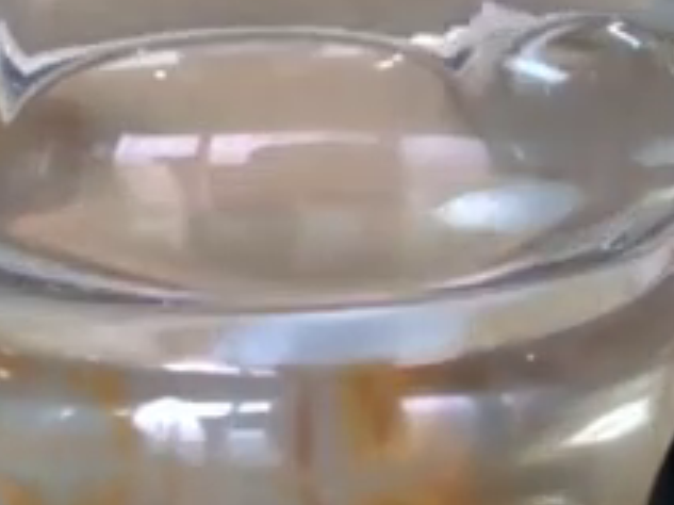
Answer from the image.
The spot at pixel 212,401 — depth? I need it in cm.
approximately 7.3 cm

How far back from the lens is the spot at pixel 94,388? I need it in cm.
approximately 7.4 cm

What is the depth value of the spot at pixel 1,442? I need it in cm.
approximately 7.6 cm

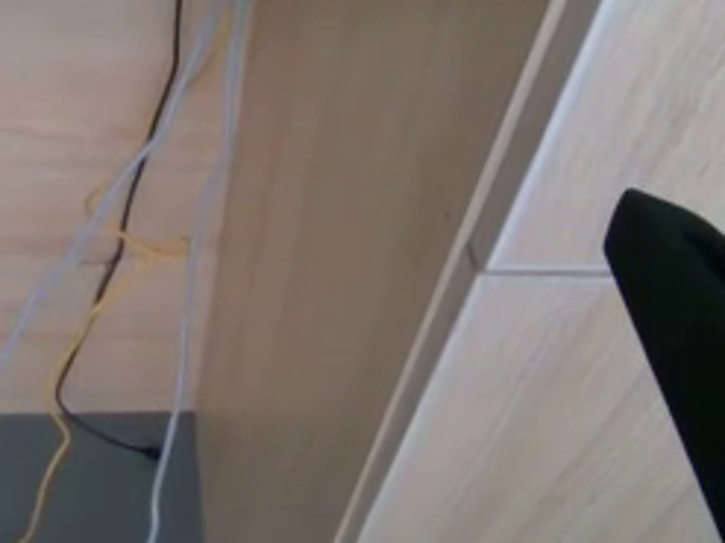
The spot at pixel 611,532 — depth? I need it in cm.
approximately 59.7 cm

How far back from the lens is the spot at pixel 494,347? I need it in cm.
approximately 44.8 cm

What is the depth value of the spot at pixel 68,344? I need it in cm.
approximately 109.1 cm

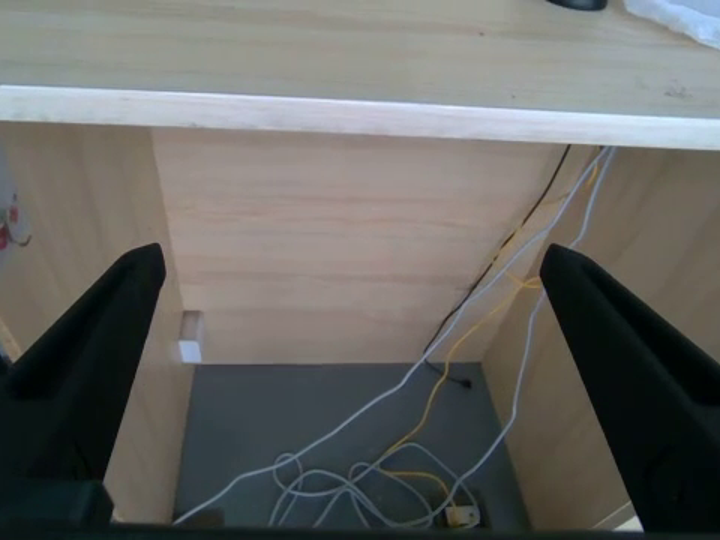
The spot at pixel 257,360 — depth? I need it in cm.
approximately 118.5 cm

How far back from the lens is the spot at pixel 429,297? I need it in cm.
approximately 108.9 cm

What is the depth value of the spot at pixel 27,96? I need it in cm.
approximately 21.7 cm

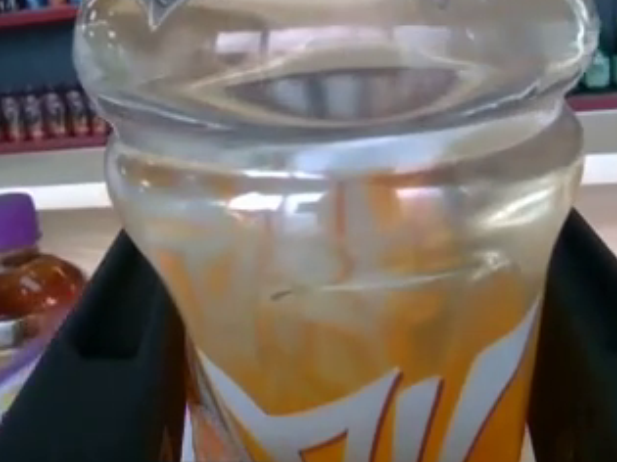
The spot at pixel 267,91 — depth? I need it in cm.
approximately 7.5 cm

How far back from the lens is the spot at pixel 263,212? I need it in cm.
approximately 7.6 cm

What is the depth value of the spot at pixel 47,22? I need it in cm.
approximately 181.6 cm

